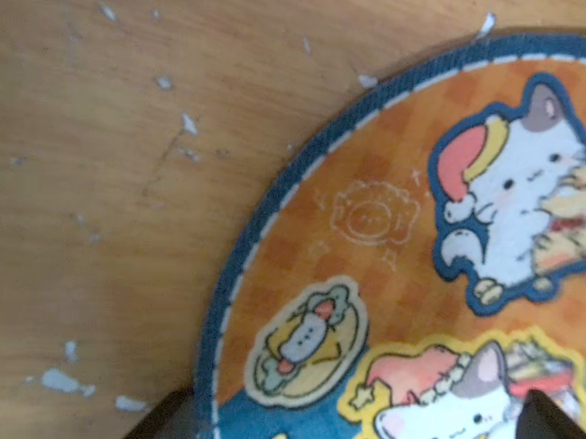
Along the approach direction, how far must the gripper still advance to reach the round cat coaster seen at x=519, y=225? Moving straight along its axis, the tool tip reaches the level of the round cat coaster seen at x=519, y=225 after 2.7 centimeters.
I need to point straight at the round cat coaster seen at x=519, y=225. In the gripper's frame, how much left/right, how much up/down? To line the gripper up with the round cat coaster seen at x=519, y=225 in its own frame, it should move 5.0 centimeters right and 3.2 centimeters up.
